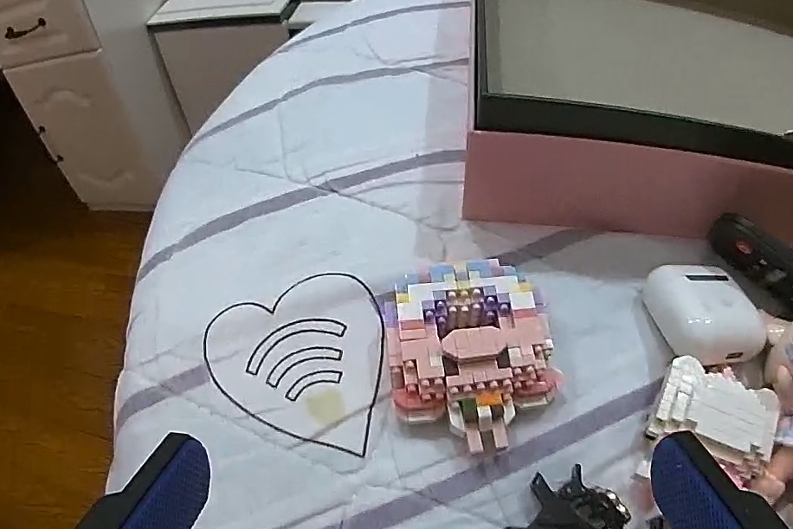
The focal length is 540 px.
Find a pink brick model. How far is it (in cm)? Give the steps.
Pixel: (469, 344)
Edge pixels: (389, 368), (552, 346)
Span in pixels = √((552 − 389)² + (368 − 346)²) = 164 px
Actual span ≈ 5.0 cm
Distance from the camera = focal length × actual span / span in pixels = 540 × 5.0 / 164 = 16.5 cm
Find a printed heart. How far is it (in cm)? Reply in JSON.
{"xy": [300, 364], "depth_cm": 17.3}
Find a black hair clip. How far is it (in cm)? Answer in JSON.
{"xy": [579, 516], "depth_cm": 13.7}
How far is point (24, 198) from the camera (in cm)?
121.2
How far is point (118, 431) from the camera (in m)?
0.167
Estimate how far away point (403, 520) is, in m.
0.146
